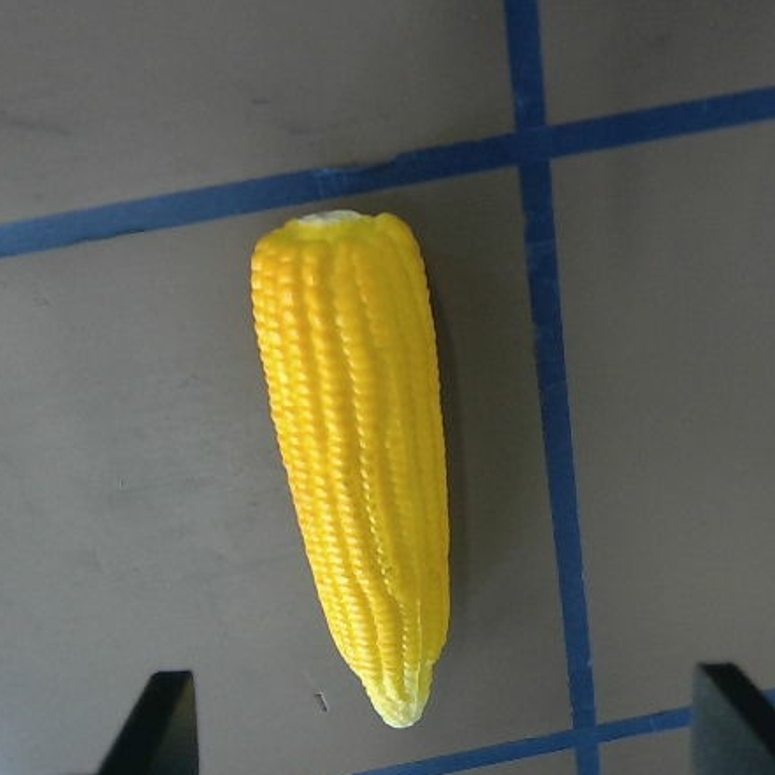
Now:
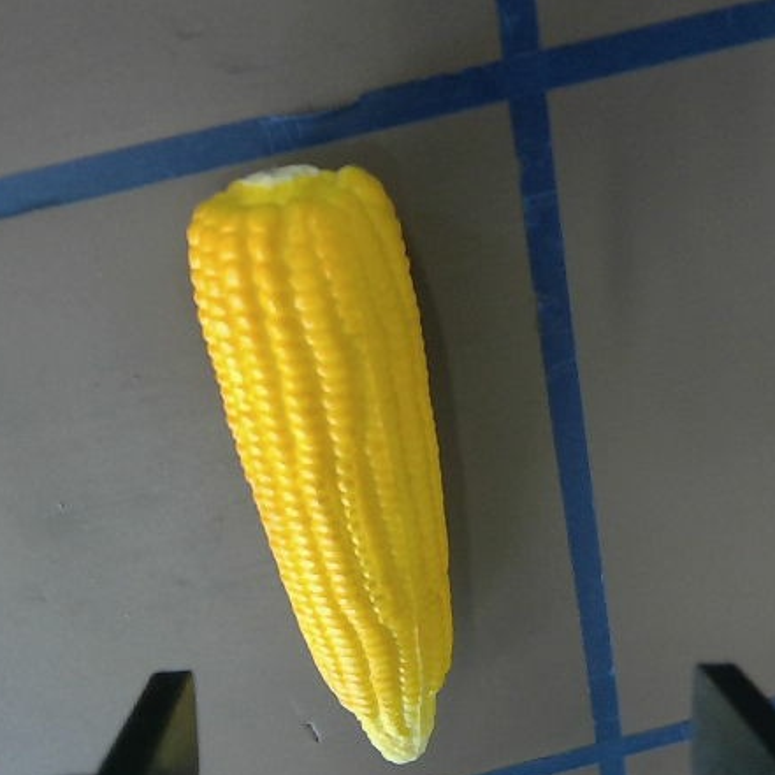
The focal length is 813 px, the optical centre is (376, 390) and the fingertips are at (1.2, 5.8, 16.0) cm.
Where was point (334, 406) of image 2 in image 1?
[362, 406]
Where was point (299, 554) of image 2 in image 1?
[324, 530]
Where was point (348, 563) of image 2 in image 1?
[365, 539]
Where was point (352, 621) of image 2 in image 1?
[365, 590]
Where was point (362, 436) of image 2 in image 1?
[383, 432]
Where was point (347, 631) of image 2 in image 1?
[360, 599]
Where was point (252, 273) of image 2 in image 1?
[303, 294]
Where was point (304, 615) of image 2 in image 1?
[324, 585]
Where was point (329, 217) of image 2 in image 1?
[368, 253]
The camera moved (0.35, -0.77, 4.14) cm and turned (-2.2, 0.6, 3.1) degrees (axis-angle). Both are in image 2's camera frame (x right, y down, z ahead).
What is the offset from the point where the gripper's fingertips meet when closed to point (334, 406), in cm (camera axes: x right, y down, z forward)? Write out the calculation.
Same point in image 1: (362, 406)
Lens distortion: small
Corrected for the turn = (362, 406) rotated by (2.2, -0.6, -3.1) degrees = (354, 376)
Shift in y = 376 − 406 = -30 px
Pixels from centre = 376 − 390 = -14 px
Depth = (focal length × move down − pixels from centre × move ahead) / shift = (813 × (-0.77) − (-14) × 4.14) / (-30) = (-626.01 − (-57.96)) / (-30) = -568.05 / (-30) = 18.9 cm
Right of the camera = (x − centre x) × depth / focal length = (334 − 376) × 18.9 / 813 = -1.0 cm
Down from the camera = (y − centre y) × depth / focal length = (406 − 390) × 18.9 / 813 = 0.4 cm
Offset = (right, down, depth) − fingertips = (-1.0, 0.4, 18.9) − (1.2, 5.8, 16.0) = (-2.2, -5.4, 2.9) cm
Between the fingers? no
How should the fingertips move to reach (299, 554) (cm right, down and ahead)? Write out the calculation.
Same point in image 1: (324, 530)
Lens distortion: small
Corrected for the turn = (324, 530) rotated by (2.2, -0.6, -3.1) degrees = (323, 501)
Shift in y = 501 − 554 = -53 px
Pixels from centre = 501 − 390 = 111 px
Depth = (focal length × move down − pixels from centre × move ahead) / shift = (813 × (-0.77) − 111 × 4.14) / (-53) = (-626.01 − 459.54) / (-53) = -1085.55 / (-53) = 20.5 cm
Right of the camera = (x − centre x) × depth / focal length = (299 − 376) × 20.5 / 813 = -1.9 cm
Down from the camera = (y − centre y) × depth / focal length = (554 − 390) × 20.5 / 813 = 4.1 cm
Offset = (right, down, depth) − fingertips = (-1.9, 4.1, 20.5) − (1.2, 5.8, 16.0) = (-3.1, -1.7, 4.5) cm
Between the fingers? no
